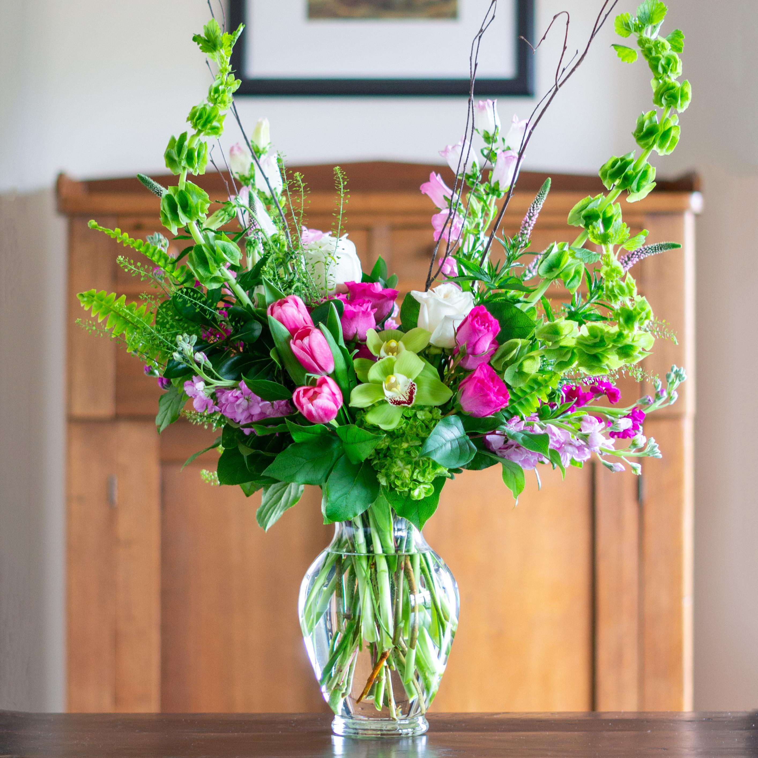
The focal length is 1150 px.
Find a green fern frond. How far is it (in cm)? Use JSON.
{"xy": [148, 253], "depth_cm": 127.6}
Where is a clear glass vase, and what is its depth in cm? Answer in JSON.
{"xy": [377, 624], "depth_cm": 125.6}
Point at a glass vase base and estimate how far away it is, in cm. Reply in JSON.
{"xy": [379, 727], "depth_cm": 127.0}
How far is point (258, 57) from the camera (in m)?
2.61
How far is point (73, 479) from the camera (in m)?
2.26
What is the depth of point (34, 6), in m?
2.62
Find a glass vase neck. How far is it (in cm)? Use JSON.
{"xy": [377, 534], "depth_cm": 127.8}
